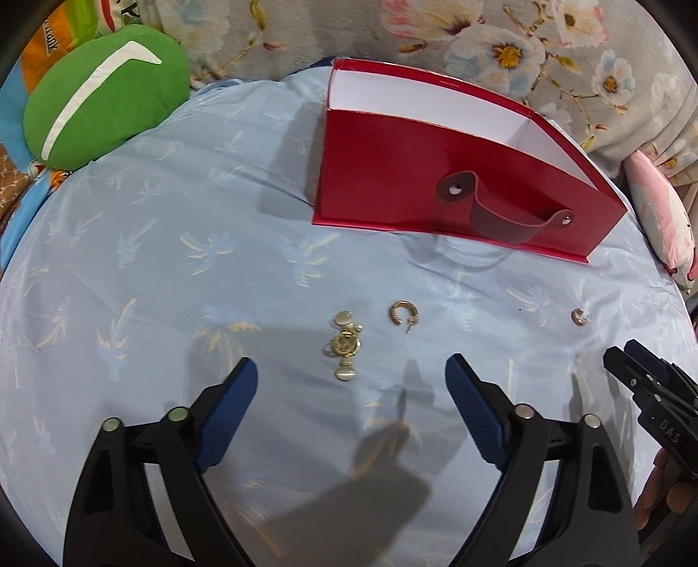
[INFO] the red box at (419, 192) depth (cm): 18.2
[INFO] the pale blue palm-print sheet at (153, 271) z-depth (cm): 16.3
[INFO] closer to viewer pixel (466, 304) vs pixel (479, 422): pixel (479, 422)
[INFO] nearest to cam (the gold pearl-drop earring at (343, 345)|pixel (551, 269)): gold pearl-drop earring at (343, 345)
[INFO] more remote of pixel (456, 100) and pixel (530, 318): pixel (456, 100)
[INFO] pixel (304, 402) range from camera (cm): 13.0
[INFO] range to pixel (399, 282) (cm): 18.1
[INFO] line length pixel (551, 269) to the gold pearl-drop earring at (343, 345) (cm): 22.0
